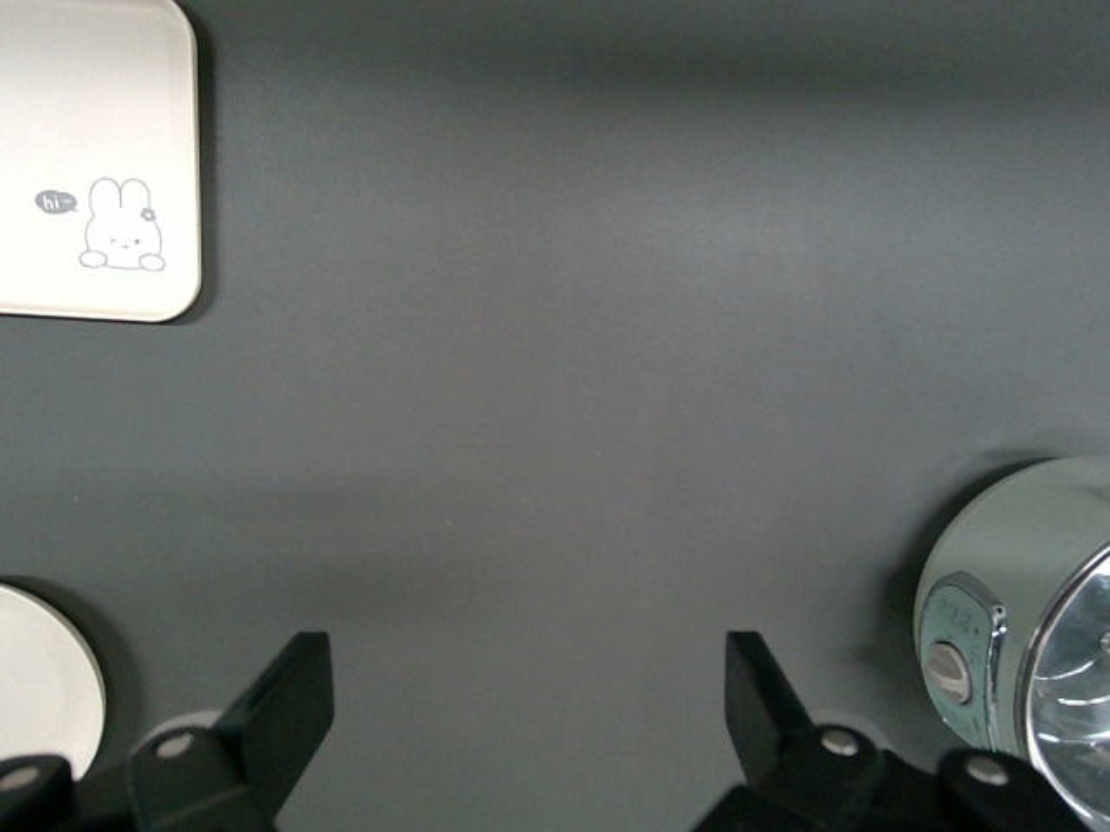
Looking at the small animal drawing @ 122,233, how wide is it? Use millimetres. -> 48 mm
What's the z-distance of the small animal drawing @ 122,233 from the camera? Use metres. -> 0.475 m
